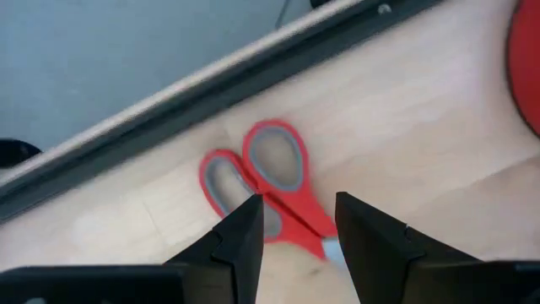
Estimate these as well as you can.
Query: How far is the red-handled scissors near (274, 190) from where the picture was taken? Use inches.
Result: 7.0 inches
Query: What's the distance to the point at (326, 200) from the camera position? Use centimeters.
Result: 17.7 centimeters
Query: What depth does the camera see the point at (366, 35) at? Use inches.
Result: 6.5 inches
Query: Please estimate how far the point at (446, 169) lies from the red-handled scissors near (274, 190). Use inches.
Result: 4.3 inches
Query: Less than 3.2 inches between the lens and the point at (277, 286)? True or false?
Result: false
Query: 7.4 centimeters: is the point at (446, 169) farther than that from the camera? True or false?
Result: true
